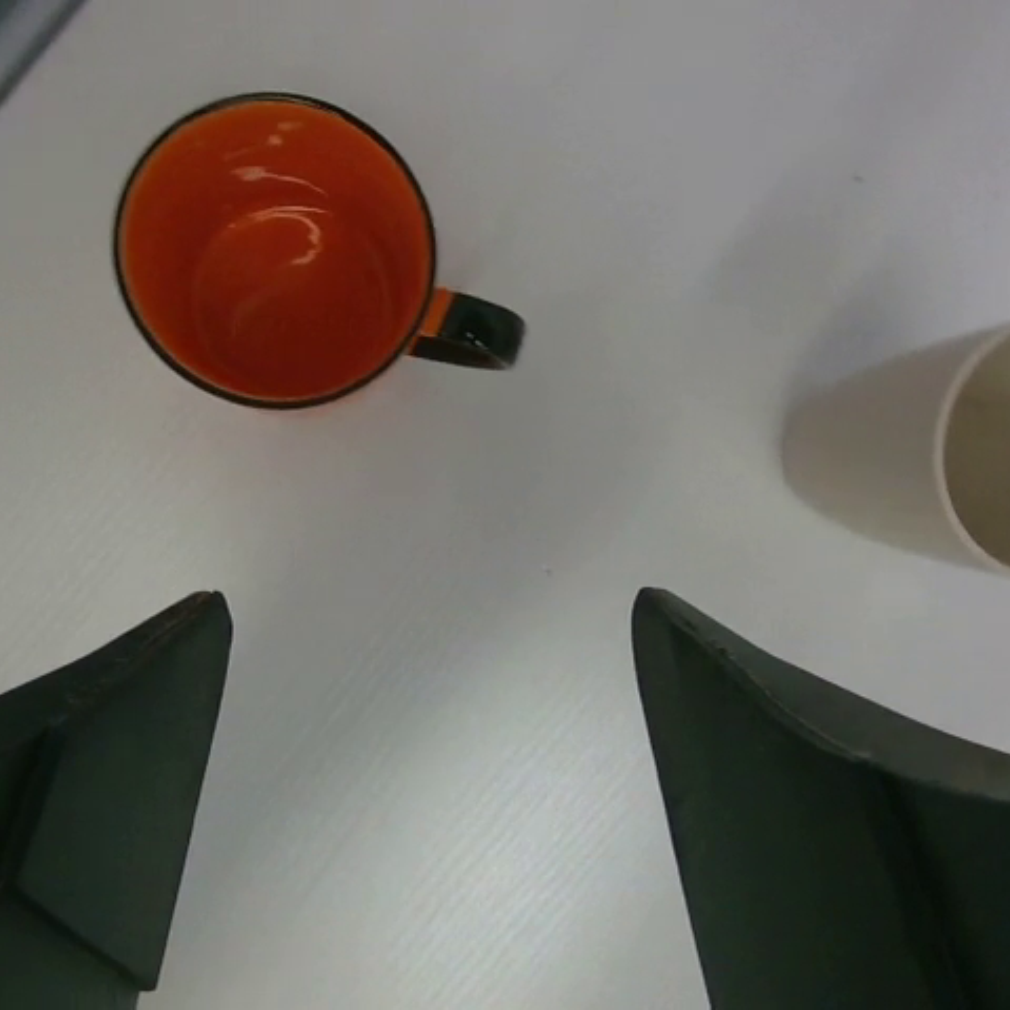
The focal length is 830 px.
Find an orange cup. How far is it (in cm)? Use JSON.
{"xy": [274, 232], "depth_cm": 30.4}
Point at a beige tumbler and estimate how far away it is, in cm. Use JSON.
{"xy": [966, 451], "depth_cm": 30.2}
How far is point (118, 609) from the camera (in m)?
0.31
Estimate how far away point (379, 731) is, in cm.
32.4
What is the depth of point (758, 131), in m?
0.33
